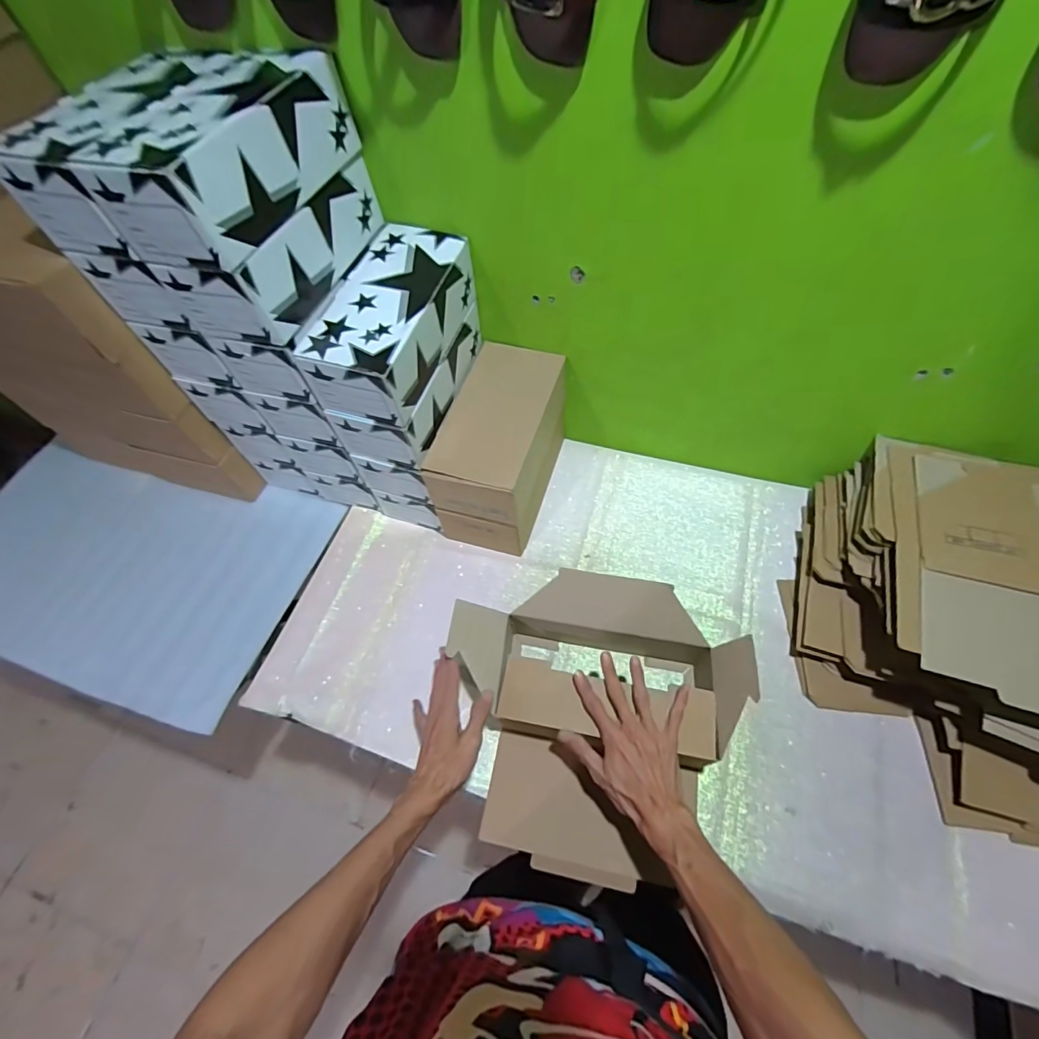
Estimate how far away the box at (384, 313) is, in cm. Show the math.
Edges: (440, 233), (335, 412)
Physical span ≈ 27.7 cm
Span in pixels = √((440 − 335)² + (412 − 233)²) = 208 px
Focal length ≈ 490 px
Distance = focal length × physical span / span in pixels = 490 × 27.7 / 208 = 65.3 cm
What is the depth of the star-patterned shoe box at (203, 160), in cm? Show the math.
Edges: (83, 155), (359, 153)
Physical span ≈ 28.9 cm
Span in pixels = √((359 − 83)² + (155 − 153)²) = 276 px
Distance = focal length × physical span / span in pixels = 490 × 28.9 / 276 = 51.3 cm
